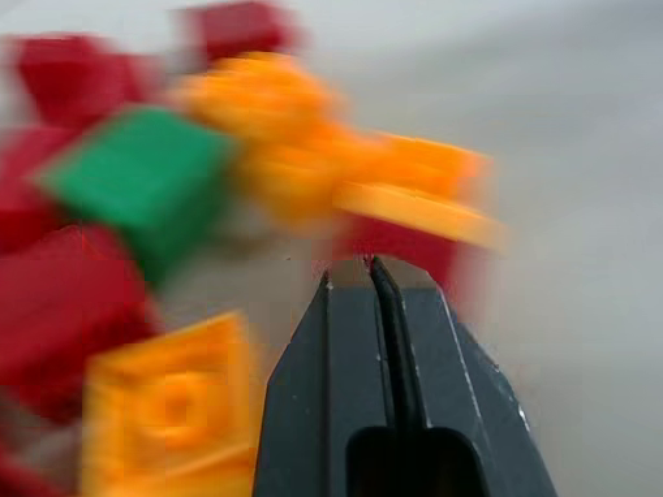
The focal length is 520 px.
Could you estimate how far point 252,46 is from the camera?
0.206 metres

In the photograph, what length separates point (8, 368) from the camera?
0.106 metres

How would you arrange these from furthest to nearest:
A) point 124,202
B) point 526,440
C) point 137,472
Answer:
point 124,202, point 137,472, point 526,440

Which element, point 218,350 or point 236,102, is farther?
point 236,102

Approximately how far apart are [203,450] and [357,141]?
0.333 feet

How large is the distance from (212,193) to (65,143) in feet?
0.157

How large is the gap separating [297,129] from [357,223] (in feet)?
0.146

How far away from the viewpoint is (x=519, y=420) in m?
0.061

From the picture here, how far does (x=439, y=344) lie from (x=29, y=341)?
9.0 cm

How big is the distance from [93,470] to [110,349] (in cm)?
3.0

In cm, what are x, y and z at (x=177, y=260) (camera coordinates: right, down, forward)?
(-4.6, 0.4, 15.4)

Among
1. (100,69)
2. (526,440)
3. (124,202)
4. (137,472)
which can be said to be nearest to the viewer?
(526,440)

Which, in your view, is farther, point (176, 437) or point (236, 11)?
point (236, 11)

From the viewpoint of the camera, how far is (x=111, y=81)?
0.595ft

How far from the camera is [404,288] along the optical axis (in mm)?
76

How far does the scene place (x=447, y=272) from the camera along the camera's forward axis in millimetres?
124

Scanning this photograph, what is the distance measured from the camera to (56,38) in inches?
7.55

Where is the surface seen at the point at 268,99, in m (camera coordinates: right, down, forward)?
(-0.020, -0.047, 0.161)

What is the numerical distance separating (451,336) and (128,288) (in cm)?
8.0

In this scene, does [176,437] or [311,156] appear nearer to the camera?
[176,437]

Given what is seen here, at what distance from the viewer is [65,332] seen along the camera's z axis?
0.112 m

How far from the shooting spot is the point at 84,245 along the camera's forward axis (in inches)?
4.92

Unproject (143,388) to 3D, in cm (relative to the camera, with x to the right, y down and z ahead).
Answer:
(-3.9, 2.9, 10.7)
